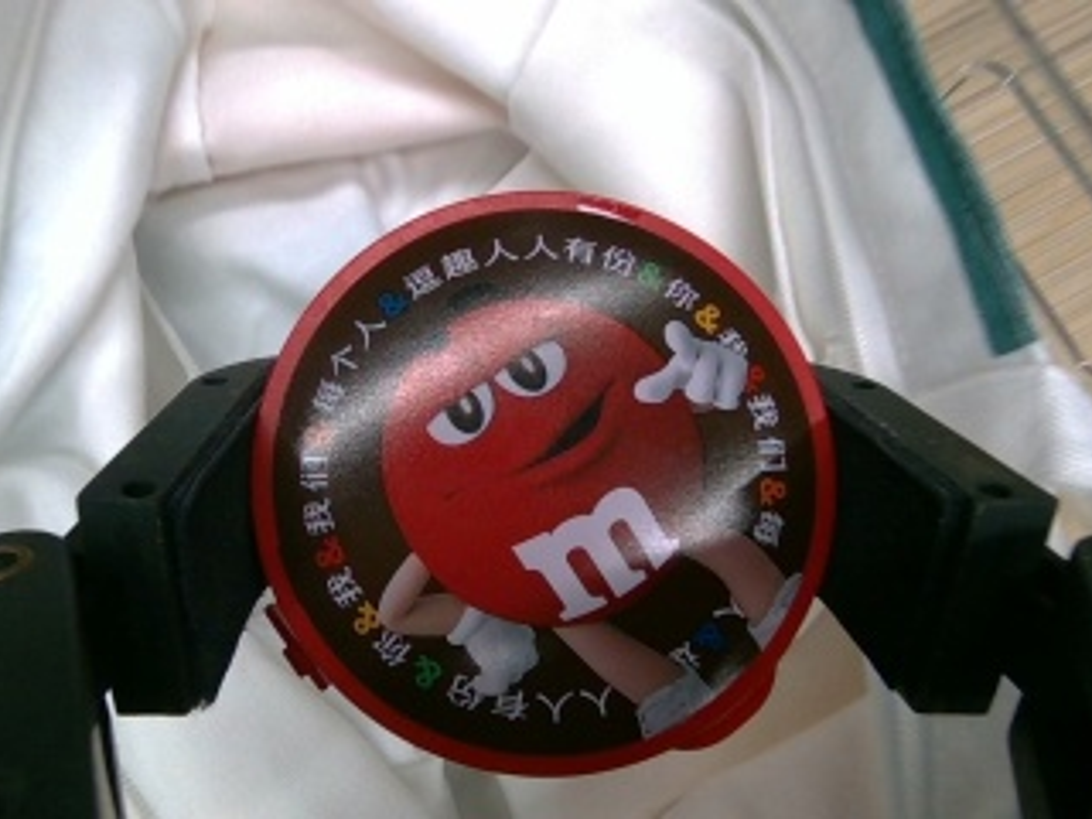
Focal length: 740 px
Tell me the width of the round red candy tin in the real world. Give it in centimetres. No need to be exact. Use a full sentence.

In reality, the round red candy tin is 6cm wide.

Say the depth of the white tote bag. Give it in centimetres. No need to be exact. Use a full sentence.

From the viewpoint of this photo, the white tote bag is 19cm away.

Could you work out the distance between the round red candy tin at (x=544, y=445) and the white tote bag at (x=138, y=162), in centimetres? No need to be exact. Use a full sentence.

Going straight from the round red candy tin at (x=544, y=445) to the white tote bag at (x=138, y=162) covers 16cm.

